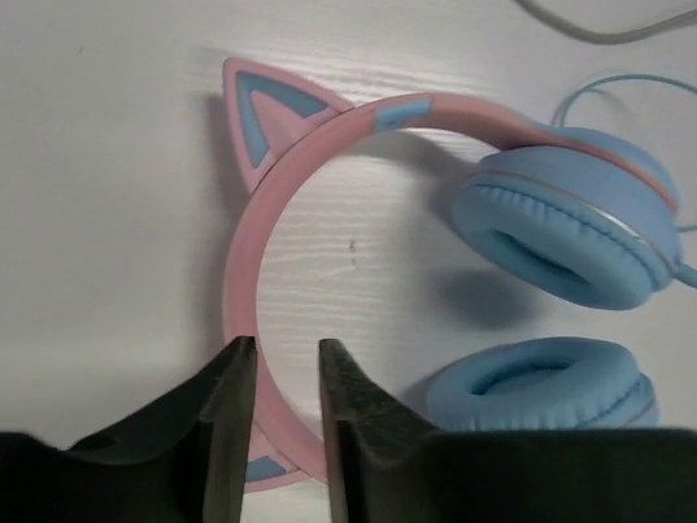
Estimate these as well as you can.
Is pulling the pink headband at pixel (291, 125) to the left in the photo a way to move it away from the headphones at pixel (570, 209)? Answer: yes
A person stands across from the camera looking straight at it. To that person, is the pink headband at pixel (291, 125) on the right or left side of the headphones at pixel (570, 209)? Answer: right
